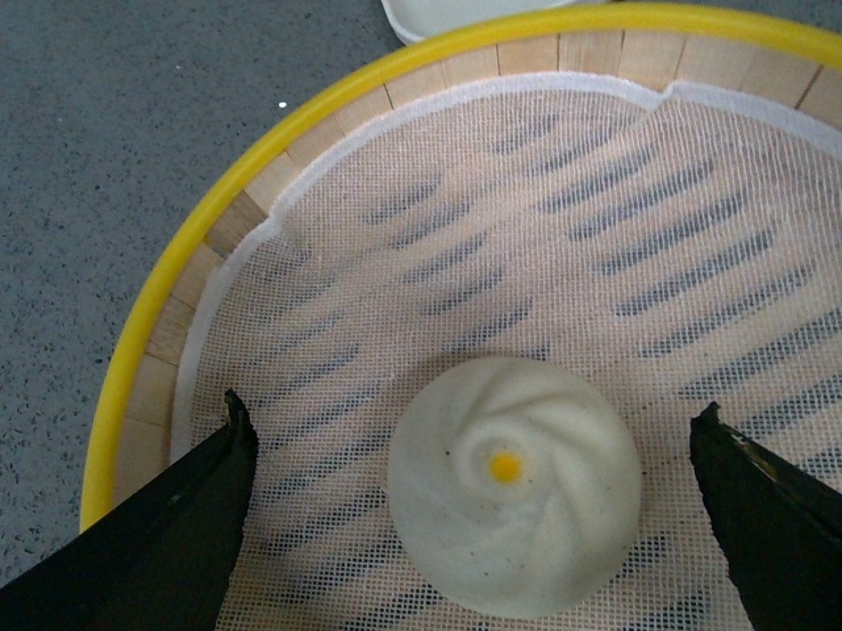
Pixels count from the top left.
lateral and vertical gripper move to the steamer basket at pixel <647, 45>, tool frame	2.1 in right, 2.5 in up
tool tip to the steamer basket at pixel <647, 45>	4.6 in
